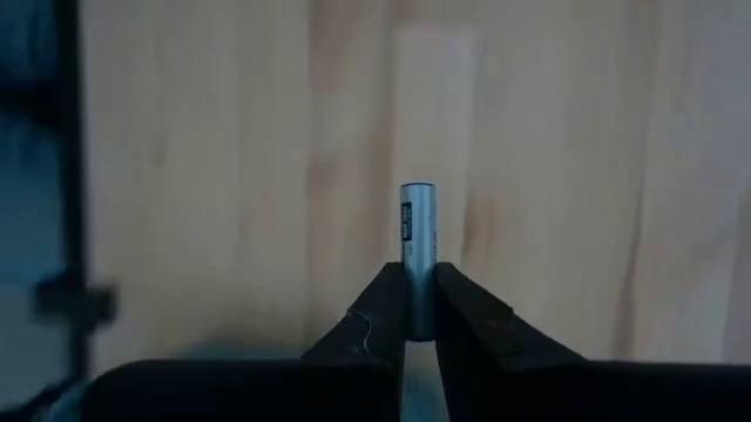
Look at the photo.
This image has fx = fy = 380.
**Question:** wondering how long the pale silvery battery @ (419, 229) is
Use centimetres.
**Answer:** 4 cm

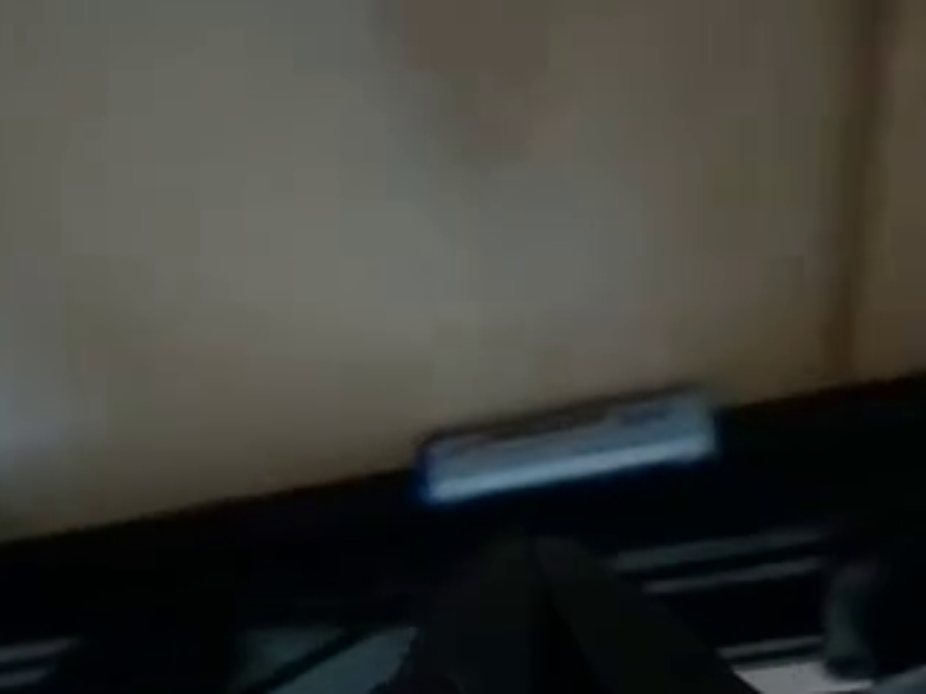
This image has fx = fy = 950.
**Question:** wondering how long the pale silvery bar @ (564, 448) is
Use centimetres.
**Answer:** 4 cm

